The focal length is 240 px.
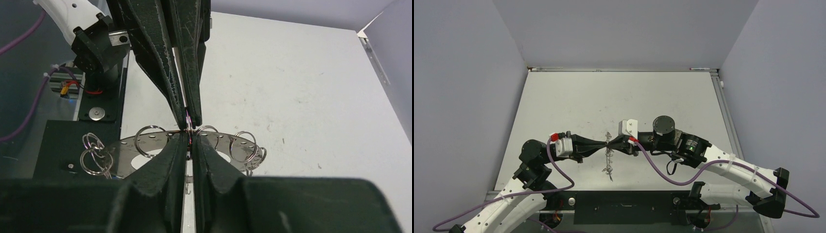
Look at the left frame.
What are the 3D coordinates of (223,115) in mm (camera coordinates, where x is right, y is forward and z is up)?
(38, 529, 1)

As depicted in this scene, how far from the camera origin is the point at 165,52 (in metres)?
0.127

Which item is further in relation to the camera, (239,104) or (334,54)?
(334,54)

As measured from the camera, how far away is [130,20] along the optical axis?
0.441ft

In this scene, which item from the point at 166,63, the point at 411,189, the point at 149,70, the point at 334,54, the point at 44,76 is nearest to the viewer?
the point at 166,63

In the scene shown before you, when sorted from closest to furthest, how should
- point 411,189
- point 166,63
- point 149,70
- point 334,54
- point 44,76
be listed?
point 166,63
point 149,70
point 44,76
point 411,189
point 334,54

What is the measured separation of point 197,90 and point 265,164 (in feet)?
1.328

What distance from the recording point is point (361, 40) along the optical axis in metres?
0.799

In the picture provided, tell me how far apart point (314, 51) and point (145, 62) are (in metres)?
0.671

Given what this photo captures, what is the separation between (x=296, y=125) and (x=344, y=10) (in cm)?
44.8

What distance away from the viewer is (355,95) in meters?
0.661

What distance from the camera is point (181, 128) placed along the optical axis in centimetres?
14.0

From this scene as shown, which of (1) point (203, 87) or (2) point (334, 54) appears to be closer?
(1) point (203, 87)

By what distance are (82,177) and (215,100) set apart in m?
0.308

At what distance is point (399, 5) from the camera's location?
0.705m

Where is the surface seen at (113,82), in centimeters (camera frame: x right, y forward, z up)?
(-18.9, 47.6, 7.0)

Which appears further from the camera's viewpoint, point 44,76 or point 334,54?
point 334,54

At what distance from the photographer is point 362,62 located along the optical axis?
736 millimetres

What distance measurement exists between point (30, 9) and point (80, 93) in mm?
270

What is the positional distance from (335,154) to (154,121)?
415 millimetres

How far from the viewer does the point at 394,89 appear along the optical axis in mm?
718

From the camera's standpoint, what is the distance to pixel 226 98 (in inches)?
21.73

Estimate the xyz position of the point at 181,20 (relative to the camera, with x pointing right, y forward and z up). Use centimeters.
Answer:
(-1.4, 12.7, 5.2)
